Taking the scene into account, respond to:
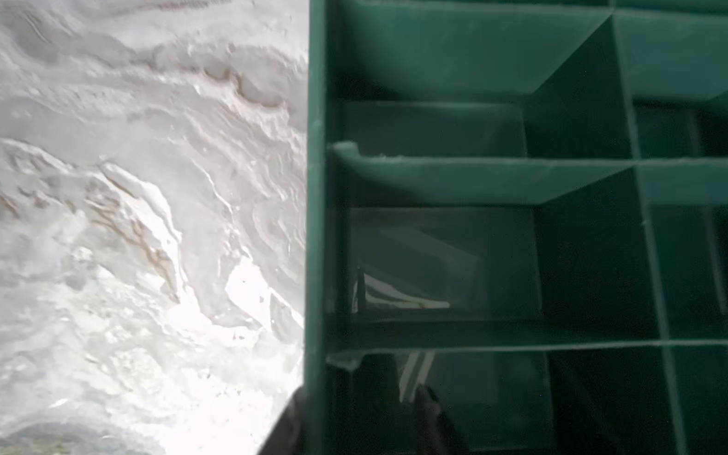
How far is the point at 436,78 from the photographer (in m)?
0.149

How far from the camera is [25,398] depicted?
0.491 feet

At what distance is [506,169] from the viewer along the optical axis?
108 mm

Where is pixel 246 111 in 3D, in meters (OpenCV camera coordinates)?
(-0.068, -0.062, 0.179)

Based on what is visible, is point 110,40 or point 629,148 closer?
point 629,148

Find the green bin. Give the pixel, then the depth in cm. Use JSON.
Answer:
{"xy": [315, 200], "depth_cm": 8.2}

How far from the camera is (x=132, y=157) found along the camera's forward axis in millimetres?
171

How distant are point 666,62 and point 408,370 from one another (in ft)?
0.565

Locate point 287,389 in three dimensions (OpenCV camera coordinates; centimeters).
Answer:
(-3.9, 7.7, 15.8)

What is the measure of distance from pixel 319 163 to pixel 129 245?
13.9 centimetres

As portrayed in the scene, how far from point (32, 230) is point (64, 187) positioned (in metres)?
0.026

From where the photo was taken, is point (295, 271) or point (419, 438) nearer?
point (419, 438)

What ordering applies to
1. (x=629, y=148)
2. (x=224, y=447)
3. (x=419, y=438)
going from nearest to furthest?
(x=419, y=438) < (x=629, y=148) < (x=224, y=447)

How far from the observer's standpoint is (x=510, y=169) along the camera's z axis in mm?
108

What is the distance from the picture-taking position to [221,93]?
7.08 inches

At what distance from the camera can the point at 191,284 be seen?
163mm

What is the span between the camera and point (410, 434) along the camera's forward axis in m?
0.153

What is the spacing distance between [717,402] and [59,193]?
1.178ft
